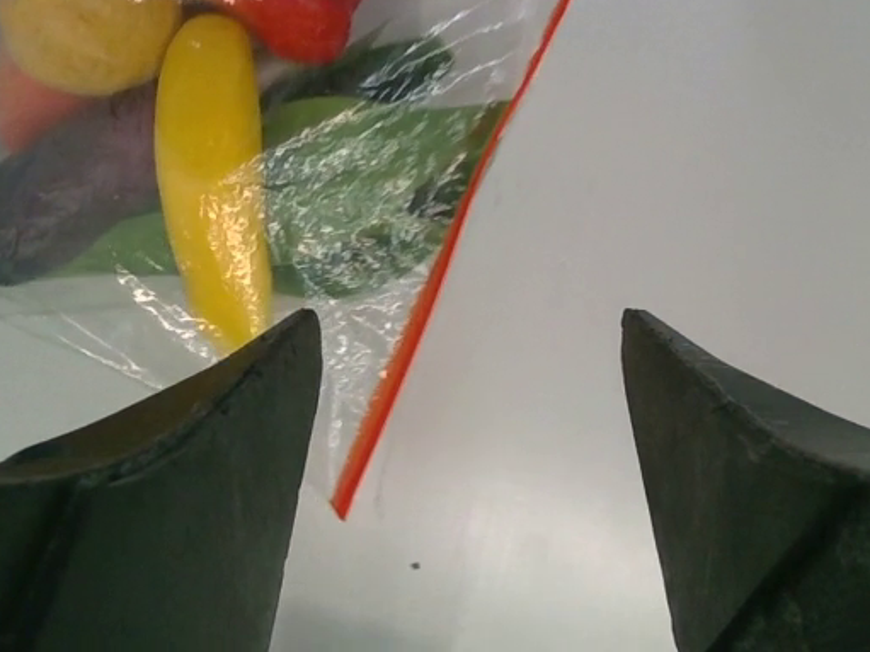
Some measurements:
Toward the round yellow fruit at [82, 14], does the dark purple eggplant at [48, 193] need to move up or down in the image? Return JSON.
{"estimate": "up"}
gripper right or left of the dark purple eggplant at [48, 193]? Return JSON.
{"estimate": "right"}
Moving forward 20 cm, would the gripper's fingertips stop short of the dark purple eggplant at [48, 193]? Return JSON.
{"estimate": false}
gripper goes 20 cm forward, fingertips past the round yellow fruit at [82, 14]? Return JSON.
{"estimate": true}
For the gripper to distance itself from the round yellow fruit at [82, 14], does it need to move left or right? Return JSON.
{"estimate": "right"}
